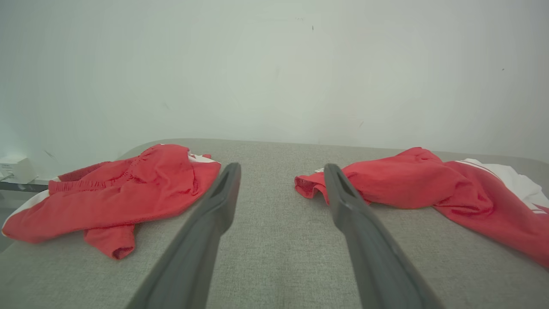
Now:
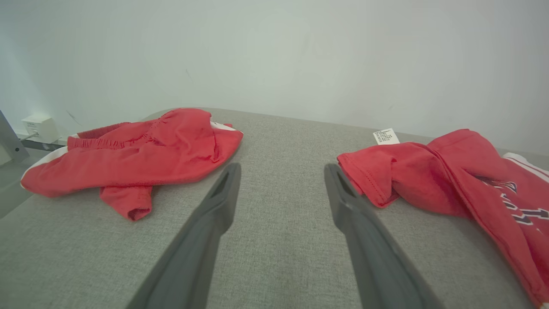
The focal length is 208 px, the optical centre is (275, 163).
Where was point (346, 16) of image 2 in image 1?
[310, 48]
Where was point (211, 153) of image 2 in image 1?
[190, 187]
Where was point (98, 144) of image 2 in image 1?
[79, 186]
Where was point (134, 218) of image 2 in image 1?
[118, 257]
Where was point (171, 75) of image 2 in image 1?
[150, 109]
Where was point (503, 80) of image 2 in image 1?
[456, 93]
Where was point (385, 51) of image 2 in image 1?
[348, 76]
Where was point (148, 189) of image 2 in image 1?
[131, 228]
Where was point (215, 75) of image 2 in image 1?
[194, 107]
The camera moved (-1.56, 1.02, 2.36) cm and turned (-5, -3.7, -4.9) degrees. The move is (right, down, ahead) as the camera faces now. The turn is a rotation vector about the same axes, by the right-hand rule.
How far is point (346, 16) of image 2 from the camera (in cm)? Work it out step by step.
In image 1: (310, 48)
Lens distortion: small
With the camera's turn undone = (310, 48) rotated by (5, 3.7, 4.9) degrees = (338, 25)
Disparity in y = 25 - 16 = 9 px, too small to triangulate
Depth ≈ 48.3 cm
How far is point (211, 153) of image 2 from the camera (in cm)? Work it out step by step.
In image 1: (190, 187)
Lens distortion: small
With the camera's turn undone = (190, 187) rotated by (5, 3.7, 4.9) degrees = (205, 162)
Disparity in y = 162 - 153 = 9 px, too small to triangulate
Depth ≈ 25.9 cm
